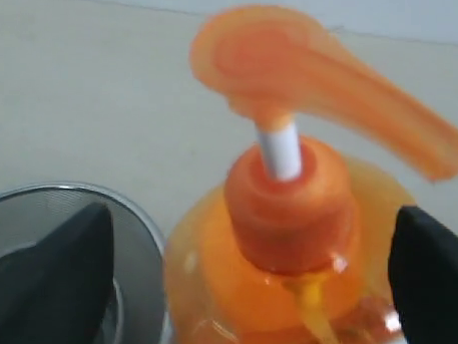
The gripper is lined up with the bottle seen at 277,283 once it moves 0 in right and 1 in down.
